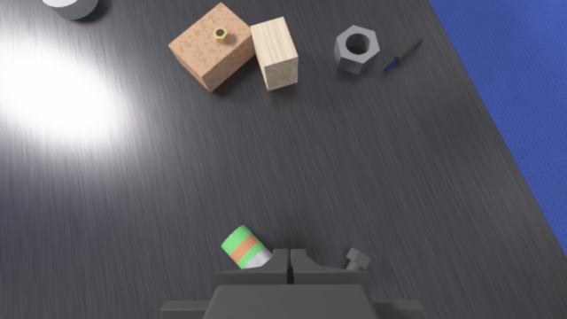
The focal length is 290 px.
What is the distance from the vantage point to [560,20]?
105.3 centimetres

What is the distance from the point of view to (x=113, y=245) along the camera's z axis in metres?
0.263

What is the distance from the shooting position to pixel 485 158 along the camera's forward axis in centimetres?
27.1

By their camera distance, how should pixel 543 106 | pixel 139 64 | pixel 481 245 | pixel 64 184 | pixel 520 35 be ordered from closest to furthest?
pixel 481 245
pixel 64 184
pixel 139 64
pixel 543 106
pixel 520 35

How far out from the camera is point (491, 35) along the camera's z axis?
1049 mm

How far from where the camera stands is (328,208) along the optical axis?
264 mm

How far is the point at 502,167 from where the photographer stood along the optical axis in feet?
0.879

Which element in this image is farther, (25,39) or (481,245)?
(25,39)

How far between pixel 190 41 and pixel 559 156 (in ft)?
3.884

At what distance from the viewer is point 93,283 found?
0.255 meters

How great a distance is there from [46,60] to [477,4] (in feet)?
4.406

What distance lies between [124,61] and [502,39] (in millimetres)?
1260

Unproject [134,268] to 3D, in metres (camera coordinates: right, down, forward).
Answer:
(-0.134, 0.098, 0.257)

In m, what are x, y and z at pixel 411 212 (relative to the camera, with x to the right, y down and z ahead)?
(0.117, 0.048, 0.261)

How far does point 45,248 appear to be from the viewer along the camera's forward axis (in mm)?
265

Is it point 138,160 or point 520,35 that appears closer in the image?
point 138,160

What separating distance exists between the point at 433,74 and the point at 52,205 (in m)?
0.398
